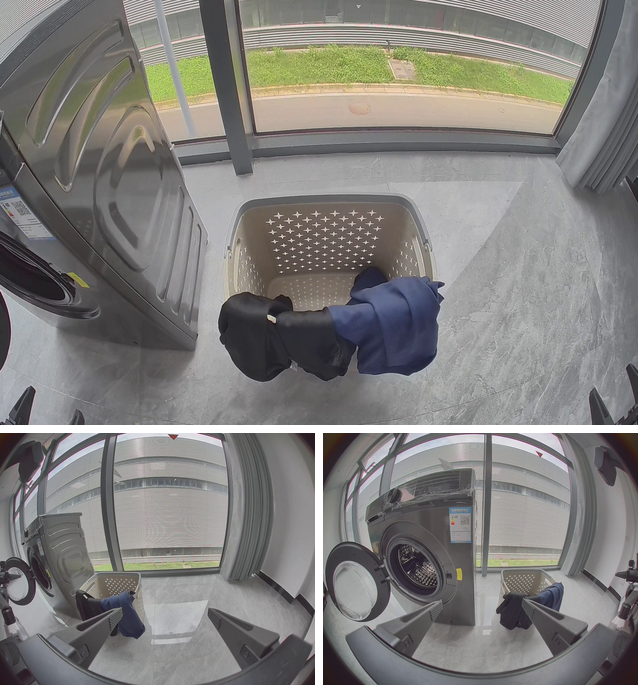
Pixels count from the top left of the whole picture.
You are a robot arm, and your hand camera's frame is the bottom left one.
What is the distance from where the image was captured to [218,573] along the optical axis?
1.173 meters

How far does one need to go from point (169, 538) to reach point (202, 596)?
754mm

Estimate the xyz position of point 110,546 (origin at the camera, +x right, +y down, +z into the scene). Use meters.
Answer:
(-0.526, -0.149, 0.980)

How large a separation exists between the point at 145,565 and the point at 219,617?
120.2cm

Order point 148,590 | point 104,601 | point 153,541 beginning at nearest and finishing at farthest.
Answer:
point 104,601
point 148,590
point 153,541

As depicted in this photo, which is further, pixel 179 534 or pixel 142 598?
pixel 179 534

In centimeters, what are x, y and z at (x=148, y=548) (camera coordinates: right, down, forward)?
(-11.3, -13.1, 115.9)

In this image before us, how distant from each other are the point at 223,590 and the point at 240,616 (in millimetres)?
357

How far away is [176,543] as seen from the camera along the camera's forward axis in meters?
1.131

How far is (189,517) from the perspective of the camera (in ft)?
3.274

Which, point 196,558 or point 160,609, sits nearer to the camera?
point 160,609

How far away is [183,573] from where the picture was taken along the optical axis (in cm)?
119.7

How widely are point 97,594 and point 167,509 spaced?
1072 mm

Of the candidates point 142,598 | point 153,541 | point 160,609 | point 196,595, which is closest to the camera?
point 142,598

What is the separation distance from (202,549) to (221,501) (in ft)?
2.205

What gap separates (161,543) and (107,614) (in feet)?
3.569

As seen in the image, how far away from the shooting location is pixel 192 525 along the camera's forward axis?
3.402 ft

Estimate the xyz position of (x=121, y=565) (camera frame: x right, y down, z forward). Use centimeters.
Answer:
(-48.7, 8.7, 122.0)

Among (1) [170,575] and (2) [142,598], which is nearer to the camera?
(2) [142,598]

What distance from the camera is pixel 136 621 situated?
1.272ft

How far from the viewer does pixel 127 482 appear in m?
0.840

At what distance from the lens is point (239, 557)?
0.833 meters

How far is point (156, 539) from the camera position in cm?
111.2
